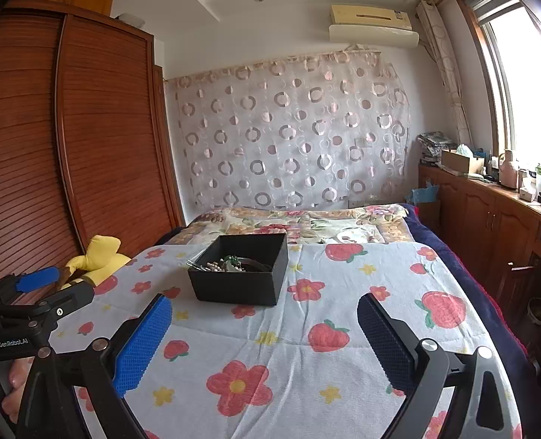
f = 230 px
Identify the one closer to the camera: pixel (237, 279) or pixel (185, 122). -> pixel (237, 279)
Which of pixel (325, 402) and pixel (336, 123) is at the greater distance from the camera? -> pixel (336, 123)
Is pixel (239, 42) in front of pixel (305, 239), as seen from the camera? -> no
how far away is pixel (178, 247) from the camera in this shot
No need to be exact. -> 538 millimeters
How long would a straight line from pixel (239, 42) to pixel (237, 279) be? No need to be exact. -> 2404 millimeters
